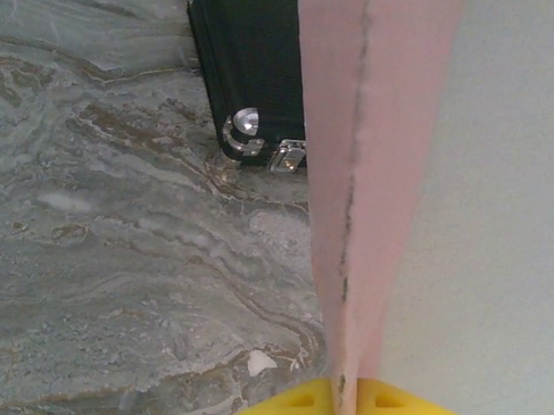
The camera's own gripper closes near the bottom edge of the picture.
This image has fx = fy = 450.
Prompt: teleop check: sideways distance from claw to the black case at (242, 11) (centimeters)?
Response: It's 9.1 centimeters to the left.

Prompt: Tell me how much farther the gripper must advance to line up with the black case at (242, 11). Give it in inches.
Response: 15.2 inches along the approach axis.

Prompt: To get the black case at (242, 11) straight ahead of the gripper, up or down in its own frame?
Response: Move up.

